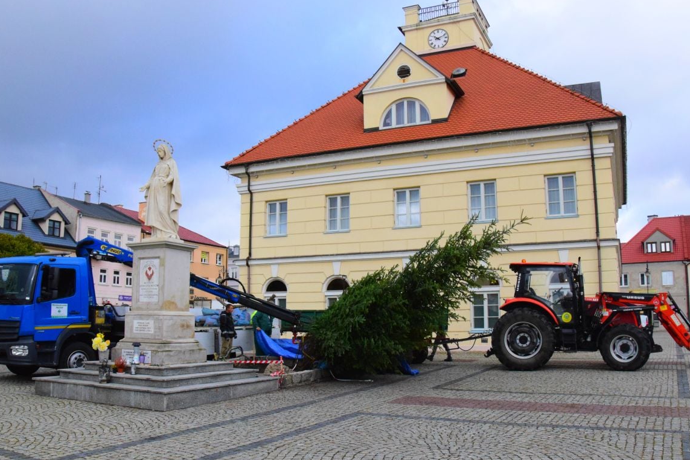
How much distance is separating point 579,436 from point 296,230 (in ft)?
55.1

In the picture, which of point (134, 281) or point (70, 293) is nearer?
point (134, 281)

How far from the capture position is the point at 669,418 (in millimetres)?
7686

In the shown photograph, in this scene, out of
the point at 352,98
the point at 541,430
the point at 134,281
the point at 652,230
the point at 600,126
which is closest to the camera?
the point at 541,430

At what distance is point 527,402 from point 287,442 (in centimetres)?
434

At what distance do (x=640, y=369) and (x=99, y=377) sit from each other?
36.9ft

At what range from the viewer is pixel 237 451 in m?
6.19

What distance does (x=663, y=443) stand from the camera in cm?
631

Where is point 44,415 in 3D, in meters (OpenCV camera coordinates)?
(-4.13, 2.56, 8.35)

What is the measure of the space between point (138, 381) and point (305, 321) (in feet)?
13.0

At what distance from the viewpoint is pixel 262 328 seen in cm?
1560

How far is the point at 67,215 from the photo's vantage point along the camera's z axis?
45.8 meters

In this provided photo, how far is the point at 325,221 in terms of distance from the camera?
22454 millimetres

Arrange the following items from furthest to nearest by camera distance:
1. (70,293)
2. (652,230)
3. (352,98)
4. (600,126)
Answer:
(652,230), (352,98), (600,126), (70,293)

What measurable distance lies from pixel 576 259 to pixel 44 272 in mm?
14724

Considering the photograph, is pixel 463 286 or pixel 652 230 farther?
pixel 652 230

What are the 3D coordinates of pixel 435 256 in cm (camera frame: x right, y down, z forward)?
(181, 54, 1202)

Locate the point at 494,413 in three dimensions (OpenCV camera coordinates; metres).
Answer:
(2.06, 2.54, 8.31)

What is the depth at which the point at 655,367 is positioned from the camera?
14021mm

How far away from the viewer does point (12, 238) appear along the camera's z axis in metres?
30.8

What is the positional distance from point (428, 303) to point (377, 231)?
31.2 feet

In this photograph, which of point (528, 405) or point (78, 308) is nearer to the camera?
point (528, 405)

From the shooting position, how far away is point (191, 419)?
7.99 m
